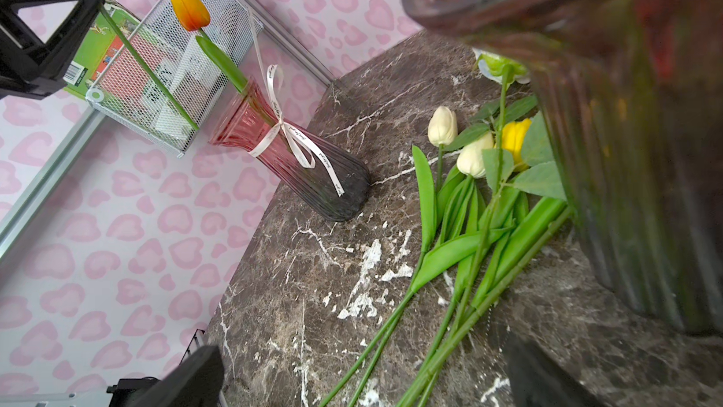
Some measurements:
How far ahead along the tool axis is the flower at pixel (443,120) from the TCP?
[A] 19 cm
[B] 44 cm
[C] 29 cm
[C]
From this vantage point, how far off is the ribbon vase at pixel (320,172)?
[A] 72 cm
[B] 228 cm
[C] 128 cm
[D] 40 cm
[D]
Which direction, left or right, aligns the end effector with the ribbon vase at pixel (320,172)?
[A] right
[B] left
[B]
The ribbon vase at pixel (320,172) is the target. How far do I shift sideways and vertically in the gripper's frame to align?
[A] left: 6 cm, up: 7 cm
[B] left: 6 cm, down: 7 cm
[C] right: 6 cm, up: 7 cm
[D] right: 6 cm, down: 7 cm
[B]
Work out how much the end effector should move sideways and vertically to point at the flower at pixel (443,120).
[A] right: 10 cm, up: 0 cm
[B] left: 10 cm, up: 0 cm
[A]
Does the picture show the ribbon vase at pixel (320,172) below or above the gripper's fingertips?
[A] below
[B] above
[B]
